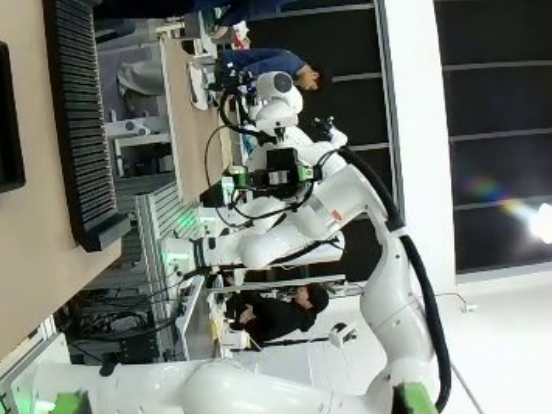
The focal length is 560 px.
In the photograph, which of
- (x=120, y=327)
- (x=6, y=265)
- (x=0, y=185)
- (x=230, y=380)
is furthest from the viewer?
(x=120, y=327)

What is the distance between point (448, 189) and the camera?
527.6cm

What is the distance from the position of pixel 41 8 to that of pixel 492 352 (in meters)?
4.14

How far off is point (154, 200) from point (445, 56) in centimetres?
398.9

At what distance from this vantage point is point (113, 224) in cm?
98.5

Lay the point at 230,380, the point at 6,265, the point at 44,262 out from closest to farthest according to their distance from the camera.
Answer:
the point at 6,265
the point at 44,262
the point at 230,380

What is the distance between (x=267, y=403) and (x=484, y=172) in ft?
16.00

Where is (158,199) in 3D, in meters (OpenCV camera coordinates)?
(-0.419, -0.029, 1.982)

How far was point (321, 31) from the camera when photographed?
5.29 meters

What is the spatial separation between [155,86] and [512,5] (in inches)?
162.63

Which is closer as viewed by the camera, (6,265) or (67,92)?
(6,265)

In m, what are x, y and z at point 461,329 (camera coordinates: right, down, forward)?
(1.605, 1.042, 4.577)

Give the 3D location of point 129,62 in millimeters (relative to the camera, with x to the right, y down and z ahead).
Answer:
(-662, -662, 2440)

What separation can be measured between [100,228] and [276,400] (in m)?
0.42

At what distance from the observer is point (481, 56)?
5.05 metres

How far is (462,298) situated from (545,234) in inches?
43.75

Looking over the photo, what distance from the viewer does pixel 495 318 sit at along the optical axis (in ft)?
15.10

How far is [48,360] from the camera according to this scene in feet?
3.18

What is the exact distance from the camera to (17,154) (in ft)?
2.17

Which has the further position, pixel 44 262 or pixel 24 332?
pixel 44 262

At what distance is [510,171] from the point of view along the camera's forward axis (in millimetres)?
5232

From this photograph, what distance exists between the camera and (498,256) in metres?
5.40

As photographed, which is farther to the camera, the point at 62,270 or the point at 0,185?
the point at 62,270
